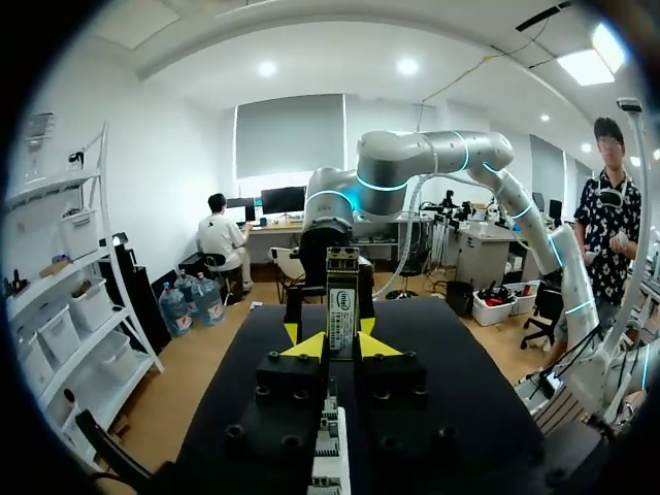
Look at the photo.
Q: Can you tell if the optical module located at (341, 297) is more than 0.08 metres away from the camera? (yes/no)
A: Yes.
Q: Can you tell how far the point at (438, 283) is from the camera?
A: 2.49 metres.
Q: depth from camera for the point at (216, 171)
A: 2.78 metres.
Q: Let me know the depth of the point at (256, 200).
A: 2.98 metres.
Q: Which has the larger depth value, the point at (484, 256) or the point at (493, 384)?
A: The point at (484, 256).
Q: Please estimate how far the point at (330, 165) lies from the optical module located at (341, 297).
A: 3.03 metres.
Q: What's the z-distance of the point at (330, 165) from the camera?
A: 2.87 metres.
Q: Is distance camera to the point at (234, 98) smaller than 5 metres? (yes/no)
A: Yes.
